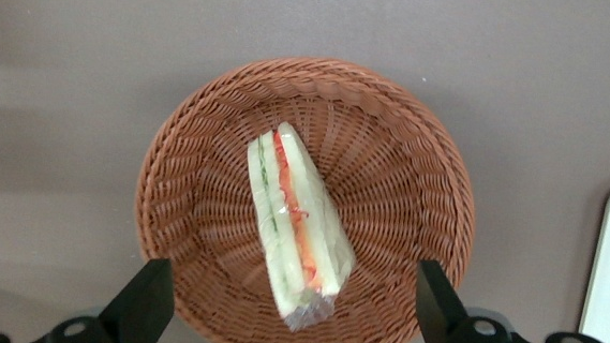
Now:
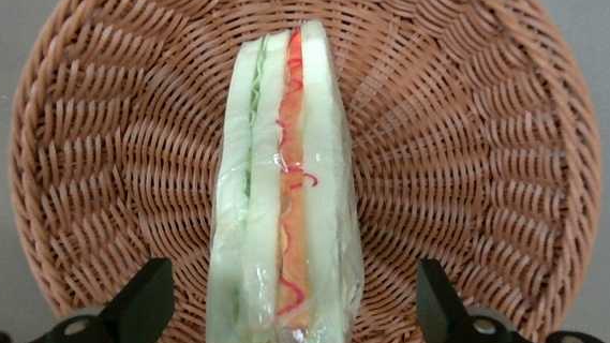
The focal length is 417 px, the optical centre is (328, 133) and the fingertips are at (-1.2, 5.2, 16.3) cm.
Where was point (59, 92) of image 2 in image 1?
[156, 202]
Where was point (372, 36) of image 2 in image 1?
[320, 116]
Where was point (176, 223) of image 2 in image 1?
[239, 255]
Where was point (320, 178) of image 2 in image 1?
[309, 212]
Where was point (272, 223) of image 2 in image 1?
[292, 241]
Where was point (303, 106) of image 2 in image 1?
[291, 176]
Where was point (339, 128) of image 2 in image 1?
[313, 182]
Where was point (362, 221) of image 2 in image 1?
[344, 221]
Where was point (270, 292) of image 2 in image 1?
[299, 274]
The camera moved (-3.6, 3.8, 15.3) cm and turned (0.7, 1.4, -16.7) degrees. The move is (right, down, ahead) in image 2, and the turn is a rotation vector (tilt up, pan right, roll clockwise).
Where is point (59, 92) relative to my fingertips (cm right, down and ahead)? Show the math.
In image 1: (156, 202)
Lens distortion: small
With the camera's turn undone = (156, 202) rotated by (-0.7, -1.4, 16.7) degrees = (130, 153)
Disparity in x = 130 - 59 = 71 px
Pixels from centre = 130 - 328 = -198 px
Depth = (focal length · move right - pixels from centre · move ahead) / disparity = (417 · (-3.6) - (-198) · 15.3) / 71 = (-1501.2 - (-3029.4)) / 71 = 1528.2 / 71 = 21.5 cm
Right of the camera = (x - centre x) · depth / focal length = (59 - 328) · 21.5 / 417 = -13.9 cm
Down from the camera = (y - centre y) · depth / focal length = (92 - 133) · 21.5 / 417 = -2.1 cm
Offset = (right, down, depth) - fingertips = (-13.9, -2.1, 21.5) - (-1.2, 5.2, 16.3) = (-12.7, -7.3, 5.2) cm
Between the fingers? no
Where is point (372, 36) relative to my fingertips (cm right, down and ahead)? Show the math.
In image 1: (320, 116)
Lens distortion: small
With the camera's turn undone = (320, 116) rotated by (-0.7, -1.4, 16.7) degrees = (314, 118)
Disparity in y = 118 - 36 = 82 px
Pixels from centre = 118 - 133 = -15 px
Depth = (focal length · move down - pixels from centre · move ahead) / disparity = (417 · 3.8 - (-15) · 15.3) / 82 = (1584.6 - (-229.5)) / 82 = 1814.1 / 82 = 22.1 cm
Right of the camera = (x - centre x) · depth / focal length = (372 - 328) · 22.1 / 417 = 2.3 cm
Down from the camera = (y - centre y) · depth / focal length = (36 - 133) · 22.1 / 417 = -5.1 cm
Offset = (right, down, depth) - fingertips = (2.3, -5.1, 22.1) - (-1.2, 5.2, 16.3) = (3.5, -10.3, 5.8) cm
Between the fingers? no
